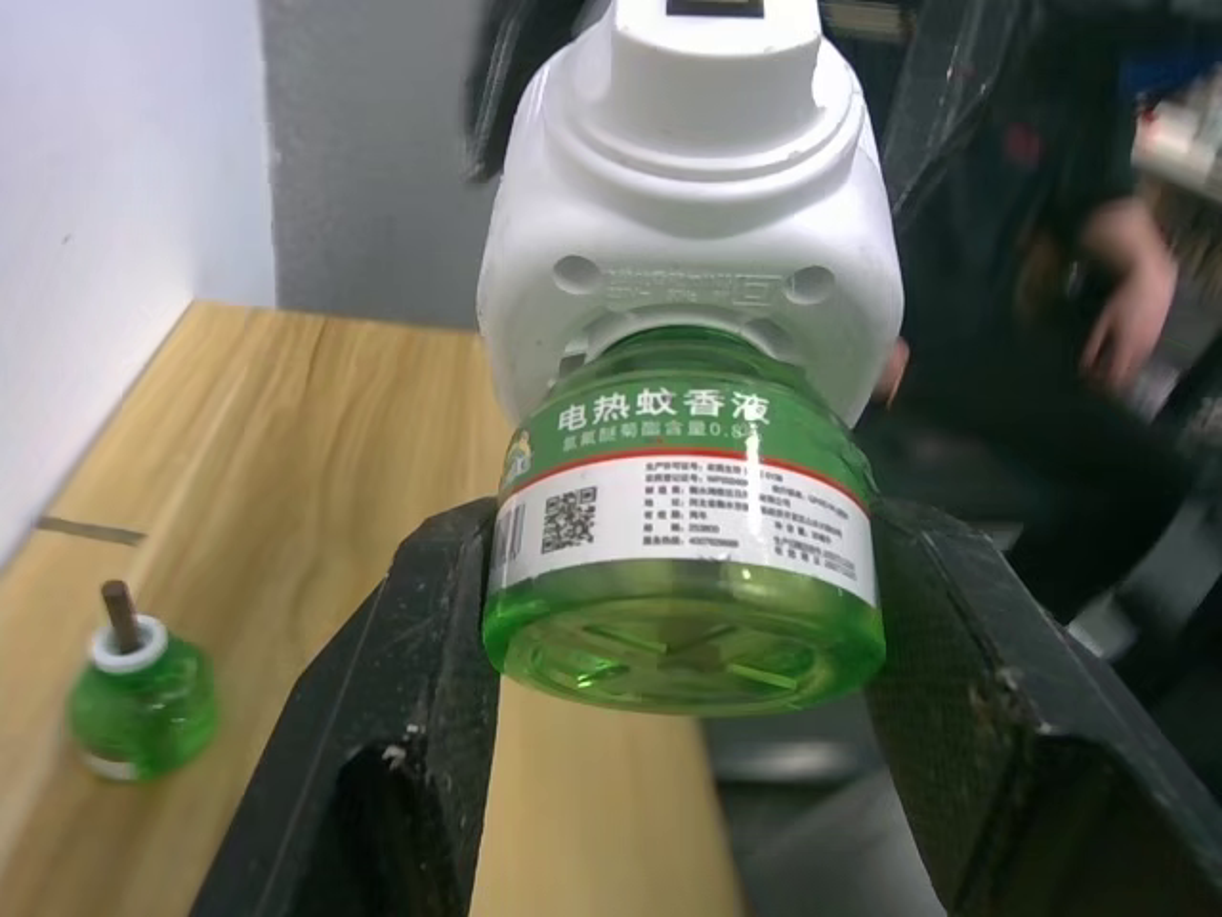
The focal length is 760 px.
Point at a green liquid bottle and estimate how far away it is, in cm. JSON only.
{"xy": [684, 554], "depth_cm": 6.6}
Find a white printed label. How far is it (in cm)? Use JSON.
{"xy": [676, 505], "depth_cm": 6.8}
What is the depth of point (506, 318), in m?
0.093
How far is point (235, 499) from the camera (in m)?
0.371
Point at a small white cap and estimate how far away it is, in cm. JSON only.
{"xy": [155, 639], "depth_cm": 24.5}
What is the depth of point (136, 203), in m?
0.413
